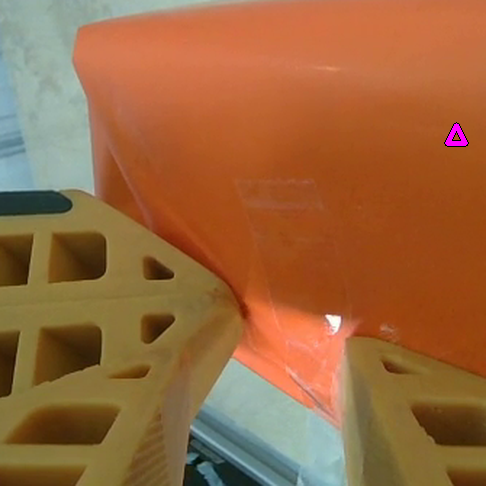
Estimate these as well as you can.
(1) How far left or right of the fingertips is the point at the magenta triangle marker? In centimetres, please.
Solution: 2.1 centimetres right.
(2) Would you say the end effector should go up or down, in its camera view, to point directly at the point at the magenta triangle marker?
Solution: Needs to go up.
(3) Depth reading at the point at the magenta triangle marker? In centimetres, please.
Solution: 6.3 centimetres.
